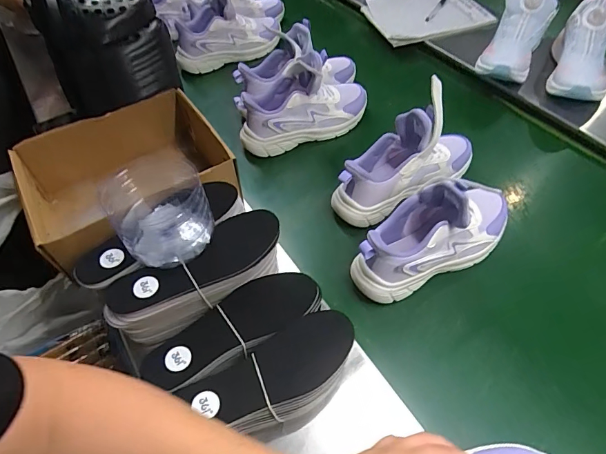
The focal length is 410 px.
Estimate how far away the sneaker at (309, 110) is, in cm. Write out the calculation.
Edges: (242, 143), (359, 84)
Physical span across the line of sight ≈ 22.8 cm
Span in pixels = √((359 - 242)² + (143 - 84)²) = 131 px
Distance = focal length · physical span / span in pixels = 410 · 22.8 / 131 = 71.4 cm
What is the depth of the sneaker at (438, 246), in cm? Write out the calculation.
Edges: (349, 274), (505, 199)
Physical span across the line of sight ≈ 22.5 cm
Span in pixels = √((505 - 349)² + (274 - 199)²) = 173 px
Distance = focal length · physical span / span in pixels = 410 · 22.5 / 173 = 53.3 cm
